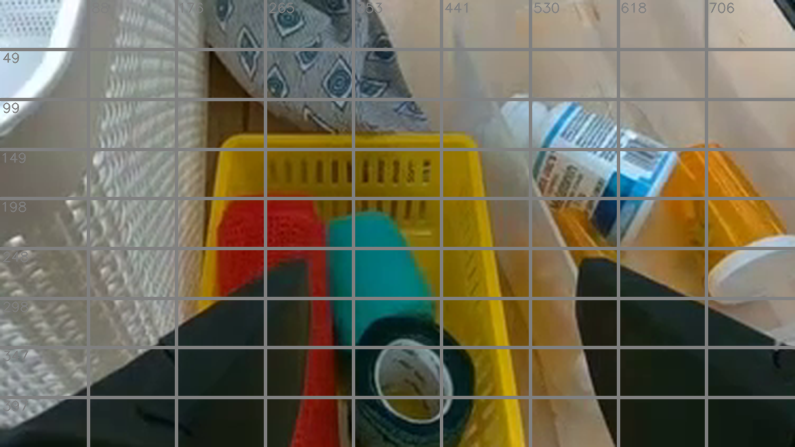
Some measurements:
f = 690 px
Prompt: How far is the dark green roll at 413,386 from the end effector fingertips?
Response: 16.2 cm.

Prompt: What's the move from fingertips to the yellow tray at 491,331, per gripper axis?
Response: Right by 2.9 cm, down by 9.1 cm, forward by 12.5 cm.

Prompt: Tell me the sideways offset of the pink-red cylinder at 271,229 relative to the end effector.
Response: Left by 5.5 cm.

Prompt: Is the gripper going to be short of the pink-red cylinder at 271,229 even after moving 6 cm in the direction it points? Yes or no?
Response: Yes.

